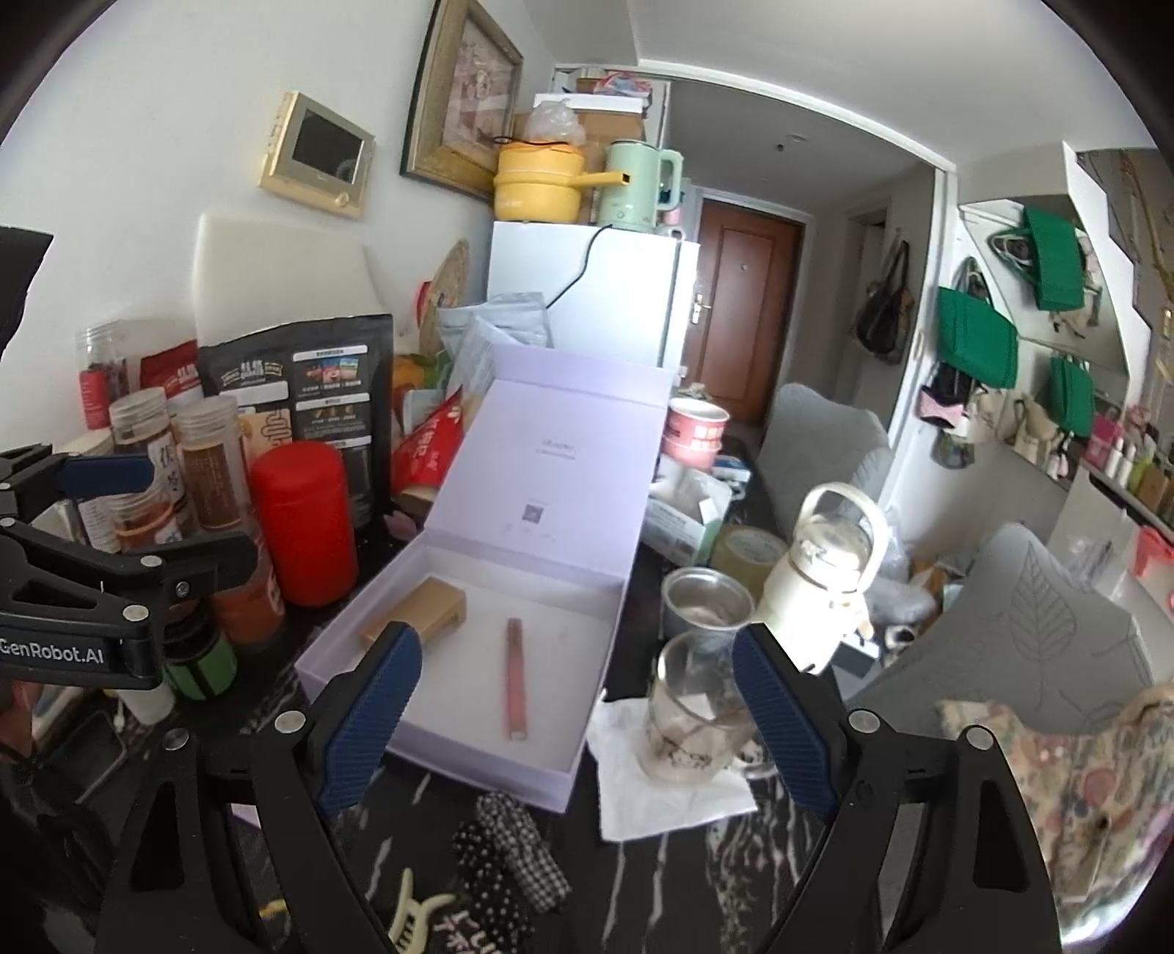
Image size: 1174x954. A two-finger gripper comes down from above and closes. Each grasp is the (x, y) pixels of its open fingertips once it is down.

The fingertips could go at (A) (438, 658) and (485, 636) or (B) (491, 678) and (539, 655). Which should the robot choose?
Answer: B

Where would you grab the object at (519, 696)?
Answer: [[497, 676], [534, 677]]

